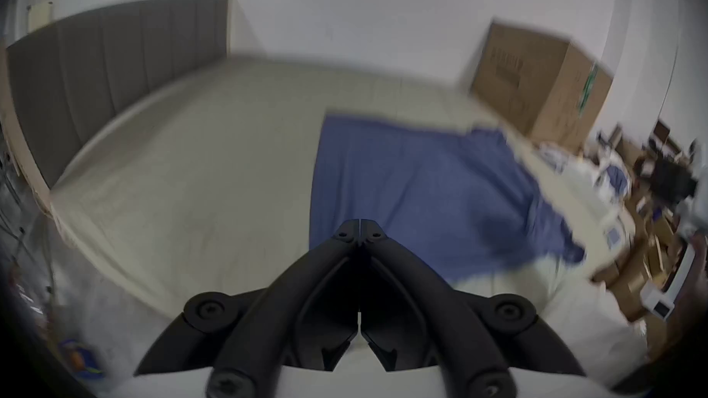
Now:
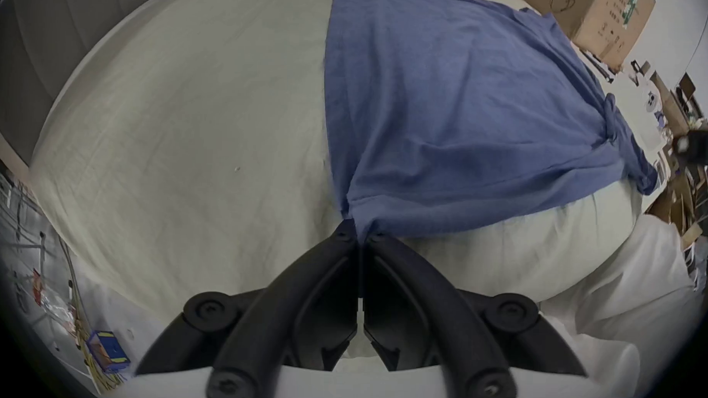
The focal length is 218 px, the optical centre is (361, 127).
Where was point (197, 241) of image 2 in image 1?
[240, 292]
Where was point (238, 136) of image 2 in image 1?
[262, 241]
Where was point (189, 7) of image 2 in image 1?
[211, 117]
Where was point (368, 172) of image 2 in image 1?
hidden
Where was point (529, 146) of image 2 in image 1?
[430, 256]
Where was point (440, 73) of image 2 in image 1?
[379, 211]
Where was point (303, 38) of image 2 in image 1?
[298, 179]
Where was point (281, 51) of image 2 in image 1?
[284, 188]
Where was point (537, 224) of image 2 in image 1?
hidden
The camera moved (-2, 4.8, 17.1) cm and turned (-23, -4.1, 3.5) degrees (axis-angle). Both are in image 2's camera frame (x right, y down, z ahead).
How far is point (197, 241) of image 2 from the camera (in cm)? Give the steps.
Same point in image 1: (240, 292)
Lens distortion: too large to triangulate
Estimated depth ≈ 10.3 cm
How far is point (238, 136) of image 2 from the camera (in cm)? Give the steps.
Same point in image 1: (262, 241)
Lens distortion: too large to triangulate
Estimated depth ≈ 15.5 cm
